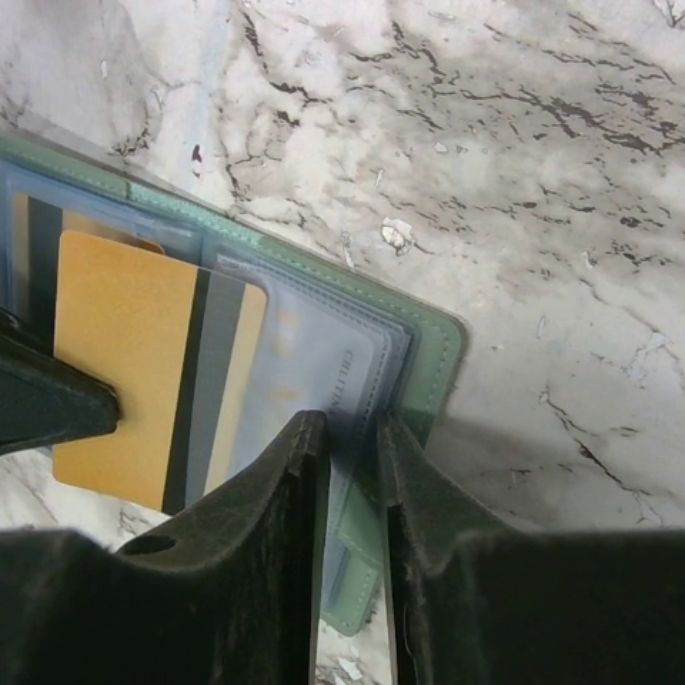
Query: Which side of the wallet at x=434, y=358, right or left in the image, would need padding to protect it from a sideways knock against the gold card at x=127, y=358? Return JSON.
Result: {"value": "left"}
Query: To touch the wallet at x=434, y=358 and then the gold card at x=127, y=358, should the gripper travel to the left or right? Return JSON.
Result: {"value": "left"}
